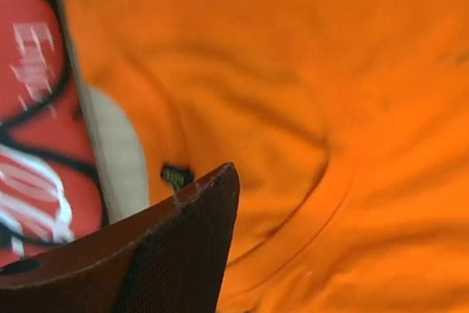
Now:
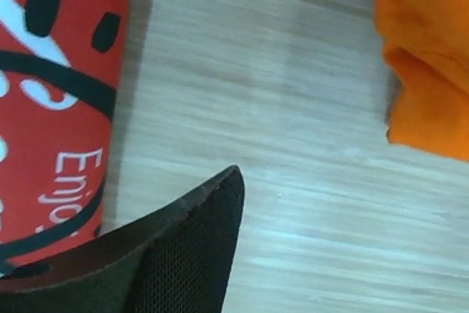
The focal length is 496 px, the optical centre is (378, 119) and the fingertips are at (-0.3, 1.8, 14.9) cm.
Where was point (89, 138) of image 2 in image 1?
[37, 23]
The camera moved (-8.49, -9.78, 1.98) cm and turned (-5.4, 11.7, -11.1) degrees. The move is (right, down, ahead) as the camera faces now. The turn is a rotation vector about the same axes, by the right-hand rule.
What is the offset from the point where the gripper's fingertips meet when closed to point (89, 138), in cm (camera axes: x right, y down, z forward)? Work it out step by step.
In image 1: (37, 23)
Lens distortion: small
Corrected for the turn = (37, 23) rotated by (5.4, -11.7, 11.1) degrees = (-117, -140)
Shift in y = -140 - 138 = -278 px
Pixels from centre = -140 - 119 = -259 px
Depth = (focal length · move down - pixels from centre · move ahead) / shift = (496 · (-9.78) - (-259) · 1.98) / (-278) = (-4850.88 - (-512.82)) / (-278) = -4338.06 / (-278) = 15.6 cm
Right of the camera = (x - centre x) · depth / focal length = (89 - 378) · 15.6 / 496 = -9.1 cm
Down from the camera = (y - centre y) · depth / focal length = (138 - 119) · 15.6 / 496 = 0.6 cm
Offset = (right, down, depth) - fingertips = (-9.1, 0.6, 15.6) - (-0.3, 1.8, 14.9) = (-8.8, -1.2, 0.7) cm
Would the fingertips close on that exact spot? no
